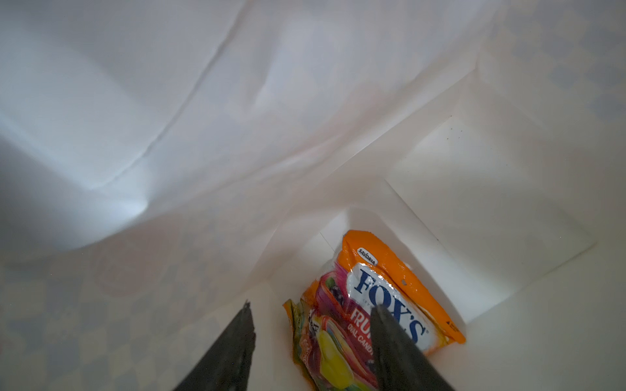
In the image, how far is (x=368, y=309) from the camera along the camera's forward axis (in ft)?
0.794

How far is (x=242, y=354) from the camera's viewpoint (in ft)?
0.261

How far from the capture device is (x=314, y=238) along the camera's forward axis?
0.303 m
